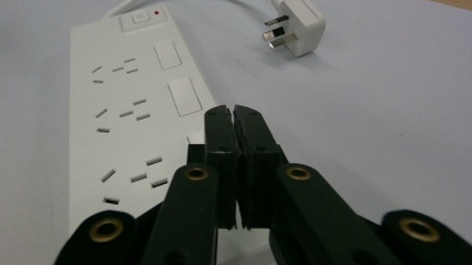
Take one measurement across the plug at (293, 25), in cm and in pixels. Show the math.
True span ≈ 3.5 cm
Opposite edges: (279, 15), (318, 43)
Span in the image = √((318 − 279)² + (43 − 15)²) = 48 px
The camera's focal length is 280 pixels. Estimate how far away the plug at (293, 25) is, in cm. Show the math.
Depth = focal length × true span ÷ span in the image = 280 × 3.5 ÷ 48 = 20.4 cm
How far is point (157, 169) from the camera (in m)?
0.14
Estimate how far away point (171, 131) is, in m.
0.15
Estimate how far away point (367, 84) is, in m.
0.19
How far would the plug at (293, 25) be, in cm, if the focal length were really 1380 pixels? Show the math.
Depth = focal length × true span ÷ span in the image = 1380 × 3.5 ÷ 48 = 100.6 cm
